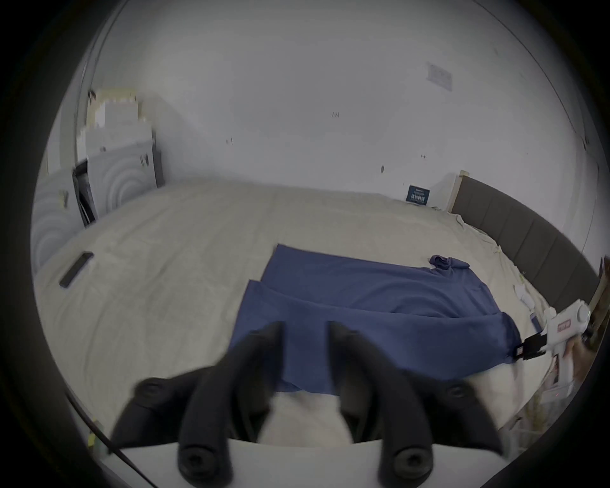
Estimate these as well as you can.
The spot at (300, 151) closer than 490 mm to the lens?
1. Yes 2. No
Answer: 2.
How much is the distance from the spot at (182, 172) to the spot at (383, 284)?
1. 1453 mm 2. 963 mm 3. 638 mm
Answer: 1.
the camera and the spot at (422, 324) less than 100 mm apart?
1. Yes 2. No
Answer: 2.
